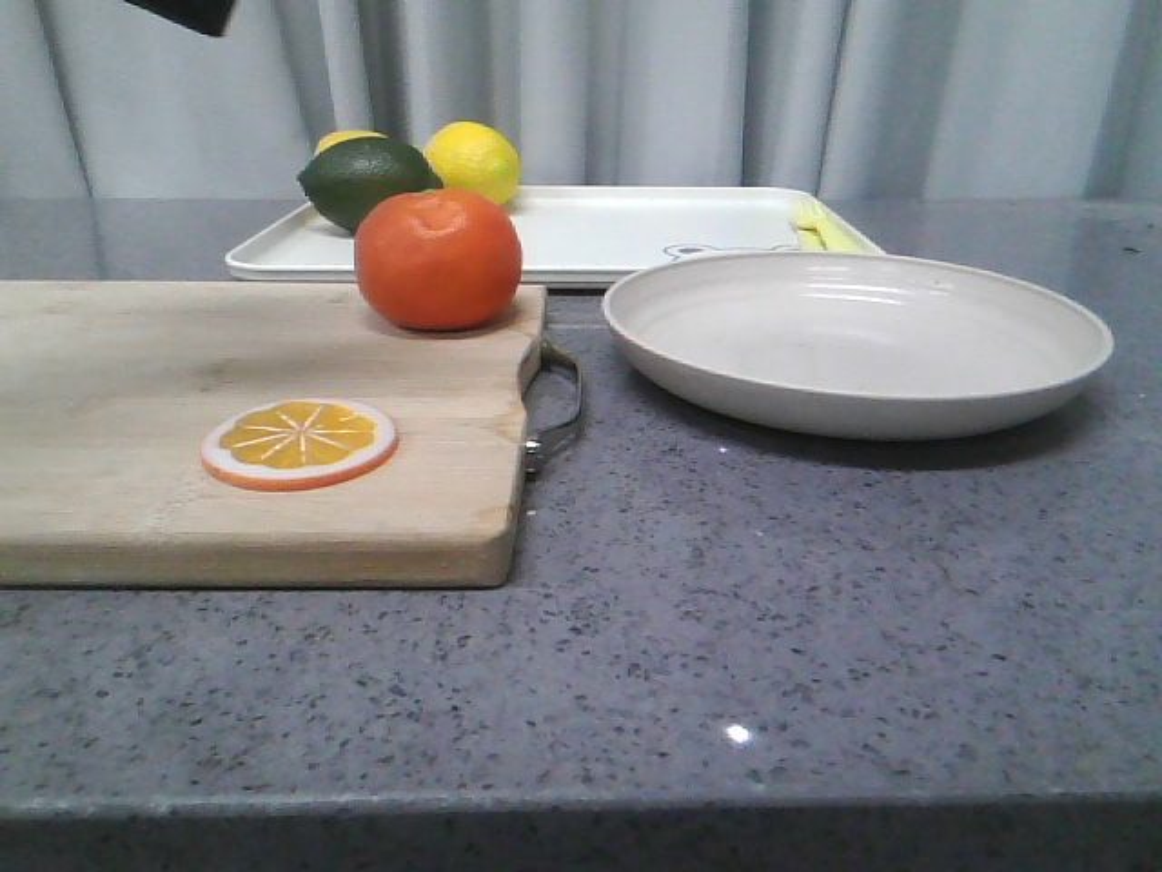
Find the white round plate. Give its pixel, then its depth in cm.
(981, 346), 39.6 cm
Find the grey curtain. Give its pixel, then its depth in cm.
(846, 99), 73.4 cm
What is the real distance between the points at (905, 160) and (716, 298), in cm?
44.9
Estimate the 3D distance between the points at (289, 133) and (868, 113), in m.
0.480
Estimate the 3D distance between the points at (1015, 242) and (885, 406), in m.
0.614
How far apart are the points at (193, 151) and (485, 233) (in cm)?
49.7
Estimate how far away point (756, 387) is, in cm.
29.4
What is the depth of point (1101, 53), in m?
0.728
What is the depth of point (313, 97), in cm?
79.4
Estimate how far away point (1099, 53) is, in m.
0.728
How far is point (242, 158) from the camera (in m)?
0.742
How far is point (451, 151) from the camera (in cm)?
65.1
